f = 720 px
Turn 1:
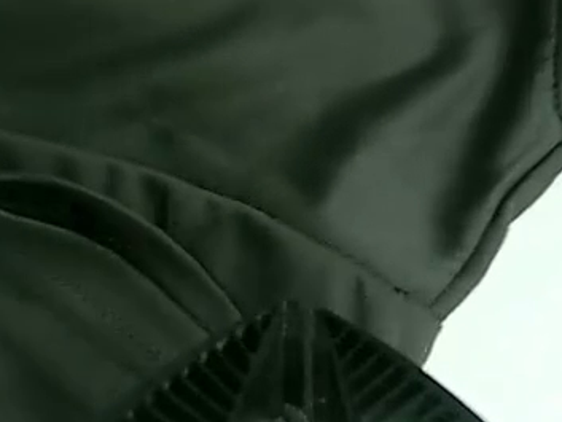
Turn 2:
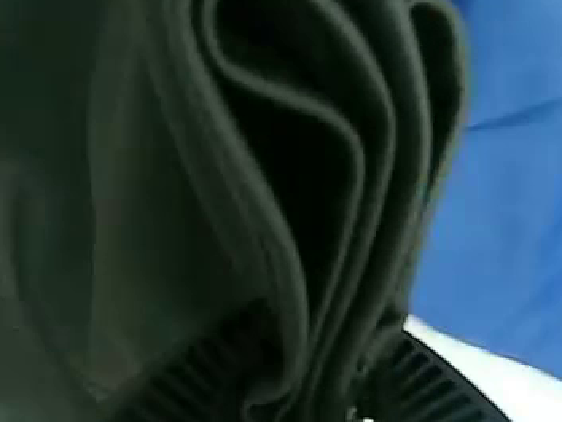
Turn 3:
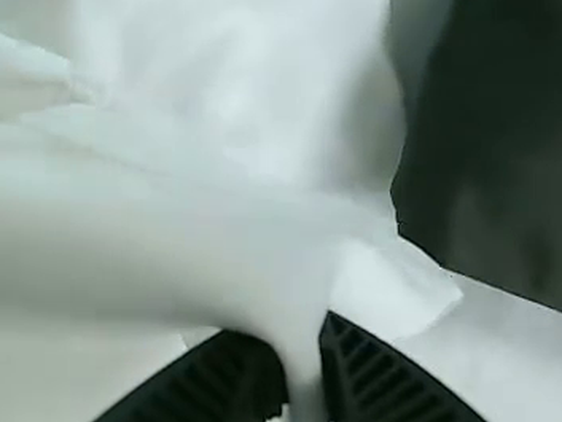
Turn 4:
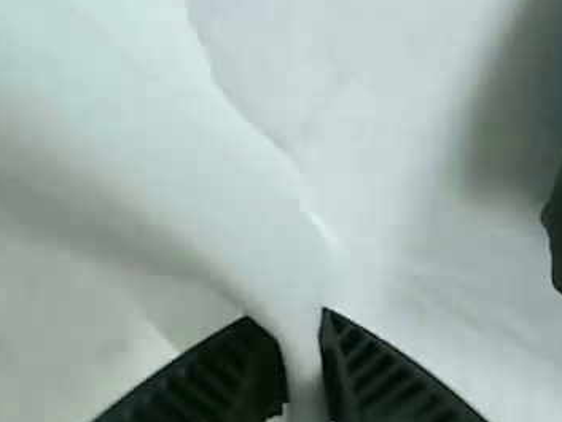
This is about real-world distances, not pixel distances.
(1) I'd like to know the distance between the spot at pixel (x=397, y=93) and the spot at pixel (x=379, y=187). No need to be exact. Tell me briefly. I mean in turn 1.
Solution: My estimate is 23 mm.
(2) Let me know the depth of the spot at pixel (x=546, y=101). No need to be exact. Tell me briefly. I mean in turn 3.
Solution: Depth: 191 mm.
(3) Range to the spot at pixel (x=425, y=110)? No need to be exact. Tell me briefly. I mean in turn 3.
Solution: Roughly 203 mm from the viewpoint.
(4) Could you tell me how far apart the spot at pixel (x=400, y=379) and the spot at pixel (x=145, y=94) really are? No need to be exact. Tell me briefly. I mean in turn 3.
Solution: The distance is about 138 mm.
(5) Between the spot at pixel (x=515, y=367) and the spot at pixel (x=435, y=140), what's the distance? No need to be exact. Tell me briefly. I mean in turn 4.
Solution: Close to 65 mm.
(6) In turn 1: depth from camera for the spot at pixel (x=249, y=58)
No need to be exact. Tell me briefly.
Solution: 169 mm from the camera.
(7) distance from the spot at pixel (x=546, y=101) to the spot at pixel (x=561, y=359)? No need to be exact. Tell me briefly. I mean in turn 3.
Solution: It's about 98 mm.
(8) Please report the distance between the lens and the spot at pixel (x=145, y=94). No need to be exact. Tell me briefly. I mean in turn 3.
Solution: Maybe 220 mm.
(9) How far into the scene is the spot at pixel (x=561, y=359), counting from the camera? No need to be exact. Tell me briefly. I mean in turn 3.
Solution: 241 mm from the camera.
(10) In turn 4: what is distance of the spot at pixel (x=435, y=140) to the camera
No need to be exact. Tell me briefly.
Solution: About 186 mm from the camera.
